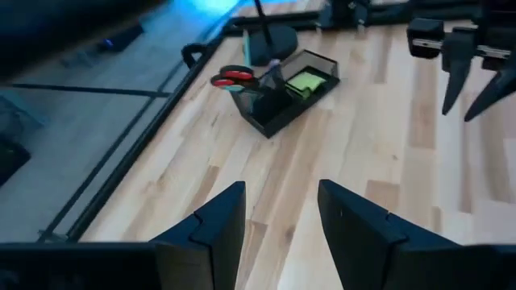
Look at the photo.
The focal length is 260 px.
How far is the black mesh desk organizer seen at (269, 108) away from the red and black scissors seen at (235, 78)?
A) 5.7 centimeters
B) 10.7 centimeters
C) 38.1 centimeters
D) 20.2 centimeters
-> B)
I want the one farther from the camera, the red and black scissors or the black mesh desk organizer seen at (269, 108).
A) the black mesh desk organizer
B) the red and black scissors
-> A)
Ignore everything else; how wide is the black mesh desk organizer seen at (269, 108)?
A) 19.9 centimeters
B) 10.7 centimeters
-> B)
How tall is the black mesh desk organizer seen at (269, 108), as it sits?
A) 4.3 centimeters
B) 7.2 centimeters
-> B)
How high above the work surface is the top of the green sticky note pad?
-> 1.7 centimeters
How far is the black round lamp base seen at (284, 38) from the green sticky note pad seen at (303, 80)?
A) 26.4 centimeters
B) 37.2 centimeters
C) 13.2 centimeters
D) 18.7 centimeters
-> D)
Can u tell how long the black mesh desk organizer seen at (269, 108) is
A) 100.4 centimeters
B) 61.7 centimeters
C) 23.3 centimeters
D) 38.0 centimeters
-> C)
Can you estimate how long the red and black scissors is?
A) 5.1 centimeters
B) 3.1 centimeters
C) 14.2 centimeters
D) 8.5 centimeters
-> D)
